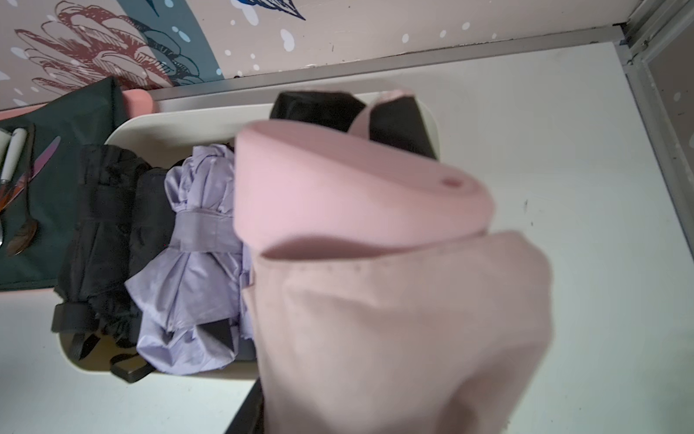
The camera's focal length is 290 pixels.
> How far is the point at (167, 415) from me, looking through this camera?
29.7 centimeters
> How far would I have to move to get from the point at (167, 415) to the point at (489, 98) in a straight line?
50.2 centimeters
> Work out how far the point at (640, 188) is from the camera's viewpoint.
33.2 centimeters
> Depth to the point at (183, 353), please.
20.7 centimeters
